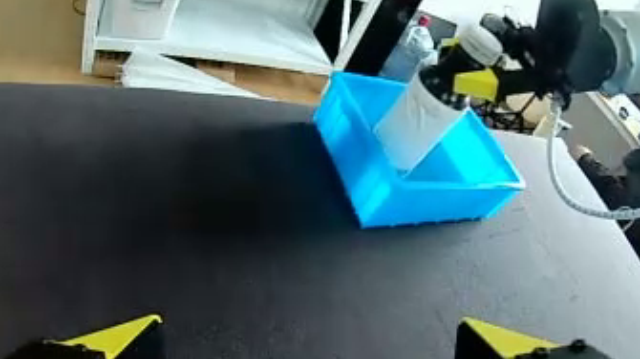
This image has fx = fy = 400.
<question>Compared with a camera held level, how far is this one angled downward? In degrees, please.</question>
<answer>41</answer>
